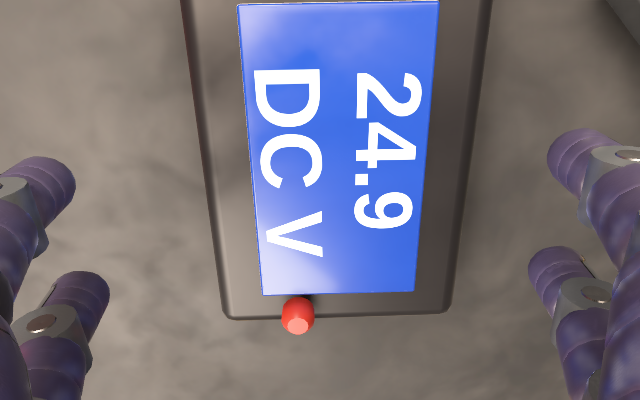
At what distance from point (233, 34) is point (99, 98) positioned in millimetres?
79

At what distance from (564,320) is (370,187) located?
0.089 meters

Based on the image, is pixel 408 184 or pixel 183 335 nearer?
pixel 408 184

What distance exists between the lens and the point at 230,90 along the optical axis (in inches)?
6.78

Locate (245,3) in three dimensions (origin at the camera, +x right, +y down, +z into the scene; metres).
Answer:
(-0.027, -0.072, 0.160)

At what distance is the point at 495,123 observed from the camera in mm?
210

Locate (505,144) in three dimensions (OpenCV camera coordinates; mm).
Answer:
(91, -27, 214)

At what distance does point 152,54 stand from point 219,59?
45 mm

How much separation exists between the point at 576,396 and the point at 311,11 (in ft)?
0.476

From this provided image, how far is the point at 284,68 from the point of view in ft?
0.549

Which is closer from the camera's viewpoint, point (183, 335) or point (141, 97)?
point (141, 97)

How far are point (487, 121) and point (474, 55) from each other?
0.048 m

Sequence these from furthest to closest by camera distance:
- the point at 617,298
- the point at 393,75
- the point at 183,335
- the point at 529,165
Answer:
1. the point at 183,335
2. the point at 529,165
3. the point at 393,75
4. the point at 617,298

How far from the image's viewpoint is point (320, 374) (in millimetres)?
274

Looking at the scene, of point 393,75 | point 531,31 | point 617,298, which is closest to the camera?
point 617,298

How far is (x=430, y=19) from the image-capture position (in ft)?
0.530

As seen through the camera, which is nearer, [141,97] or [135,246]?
[141,97]

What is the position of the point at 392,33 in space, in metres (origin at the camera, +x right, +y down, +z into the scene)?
(0.027, -0.062, 0.163)

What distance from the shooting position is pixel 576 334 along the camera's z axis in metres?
0.121

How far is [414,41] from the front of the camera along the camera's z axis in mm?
165

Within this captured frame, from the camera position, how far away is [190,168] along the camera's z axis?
0.215 meters

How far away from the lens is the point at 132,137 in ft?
0.681

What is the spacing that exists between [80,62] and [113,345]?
0.163 metres
